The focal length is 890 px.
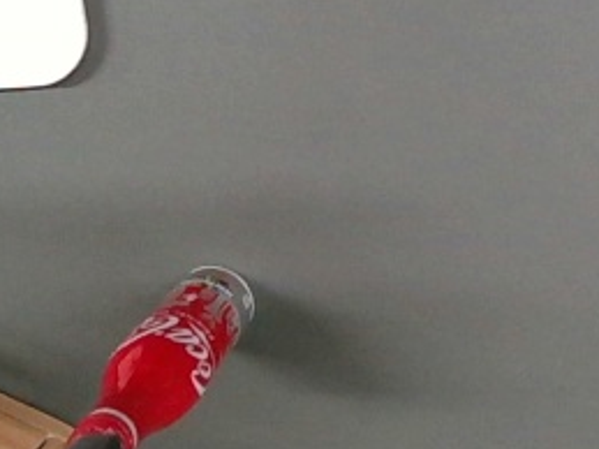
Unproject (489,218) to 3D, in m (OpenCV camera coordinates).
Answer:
(0.120, -0.004, 0.556)

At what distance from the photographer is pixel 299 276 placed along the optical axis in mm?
592

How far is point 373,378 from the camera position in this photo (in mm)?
603

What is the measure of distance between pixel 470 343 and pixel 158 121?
0.25 meters

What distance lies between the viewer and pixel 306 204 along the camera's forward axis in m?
0.58

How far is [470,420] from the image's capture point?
0.60 m

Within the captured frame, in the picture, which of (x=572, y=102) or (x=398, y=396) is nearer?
(x=572, y=102)

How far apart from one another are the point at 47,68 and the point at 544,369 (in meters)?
0.37

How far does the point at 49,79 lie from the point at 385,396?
0.976 ft

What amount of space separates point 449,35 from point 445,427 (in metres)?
0.26

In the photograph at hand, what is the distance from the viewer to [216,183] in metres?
0.58

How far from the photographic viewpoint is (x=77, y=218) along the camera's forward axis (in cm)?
61.0

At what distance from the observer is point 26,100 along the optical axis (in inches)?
23.33

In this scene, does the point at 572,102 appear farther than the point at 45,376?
No

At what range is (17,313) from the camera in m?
0.64

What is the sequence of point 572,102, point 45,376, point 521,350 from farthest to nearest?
point 45,376, point 521,350, point 572,102

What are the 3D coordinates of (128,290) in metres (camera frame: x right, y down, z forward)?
(-0.110, 0.042, 0.619)

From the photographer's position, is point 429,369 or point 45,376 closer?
point 429,369

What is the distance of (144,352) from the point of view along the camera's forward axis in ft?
1.62

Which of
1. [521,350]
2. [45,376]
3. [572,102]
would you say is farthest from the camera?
[45,376]

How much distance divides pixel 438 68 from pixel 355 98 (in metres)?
0.06

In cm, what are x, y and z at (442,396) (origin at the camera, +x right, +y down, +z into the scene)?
(9.7, 11.4, 59.7)

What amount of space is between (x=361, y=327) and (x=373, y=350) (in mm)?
18
